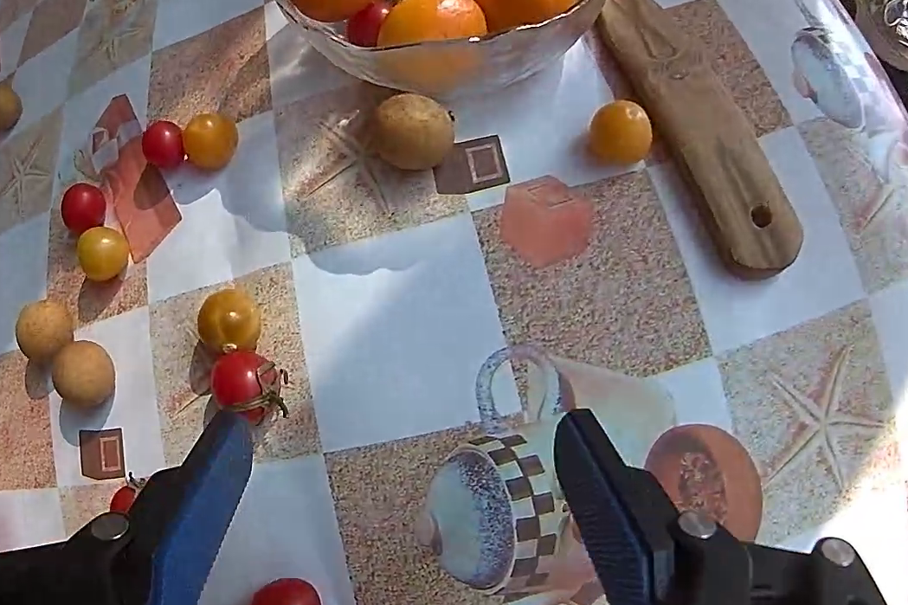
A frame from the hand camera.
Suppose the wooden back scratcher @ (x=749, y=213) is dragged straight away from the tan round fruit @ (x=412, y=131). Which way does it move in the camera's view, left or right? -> right
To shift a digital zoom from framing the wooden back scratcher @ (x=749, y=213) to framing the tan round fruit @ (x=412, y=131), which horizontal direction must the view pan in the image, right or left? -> left
